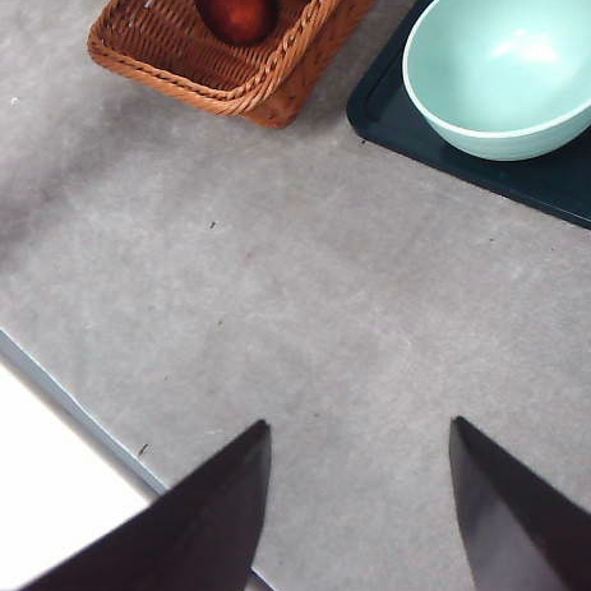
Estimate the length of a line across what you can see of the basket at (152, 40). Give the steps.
Physical size ≈ 17.1 cm
Edge pixels: (96, 61), (328, 61)
Size in pixels = 328 - 96 = 232 px
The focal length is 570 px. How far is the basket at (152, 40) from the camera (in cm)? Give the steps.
Depth = focal length · physical size / size in pixels = 570 · 17.1 / 232 = 42.0 cm
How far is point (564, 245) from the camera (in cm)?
31.9
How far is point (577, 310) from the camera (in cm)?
30.3
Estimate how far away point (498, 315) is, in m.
0.317
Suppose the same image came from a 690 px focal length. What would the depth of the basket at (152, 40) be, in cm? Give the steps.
Depth = focal length · physical size / size in pixels = 690 · 17.1 / 232 = 50.9 cm
